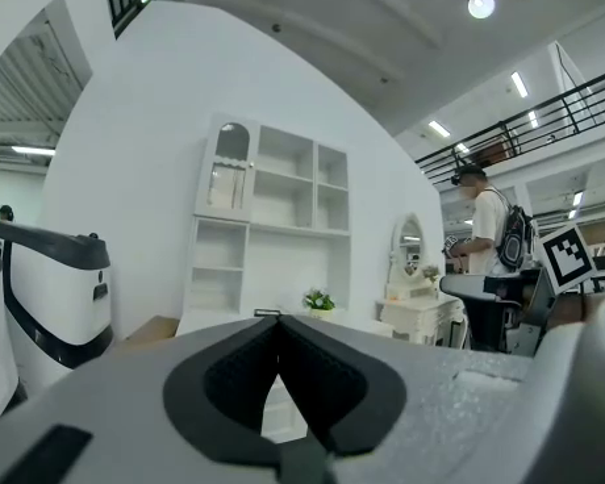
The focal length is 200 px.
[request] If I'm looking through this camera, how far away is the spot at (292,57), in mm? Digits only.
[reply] 1600
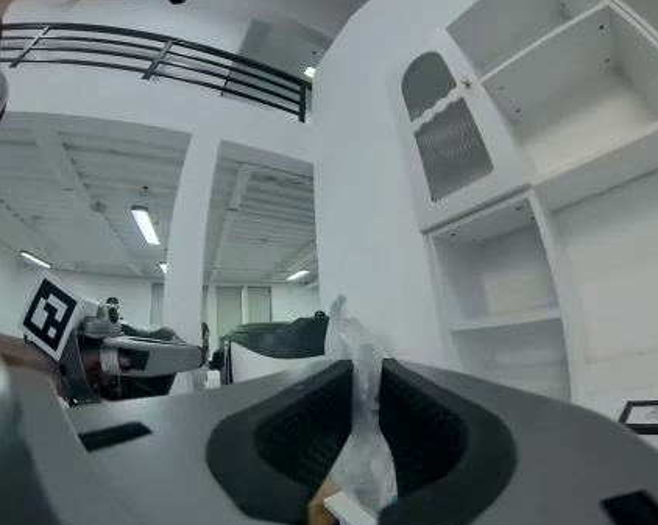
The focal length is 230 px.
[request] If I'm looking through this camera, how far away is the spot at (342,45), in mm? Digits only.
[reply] 1769
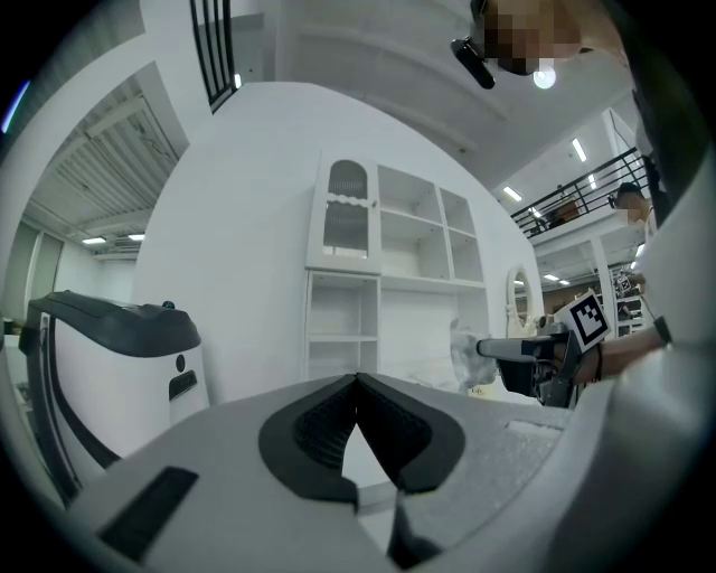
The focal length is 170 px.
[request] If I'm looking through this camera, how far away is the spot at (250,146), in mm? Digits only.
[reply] 903
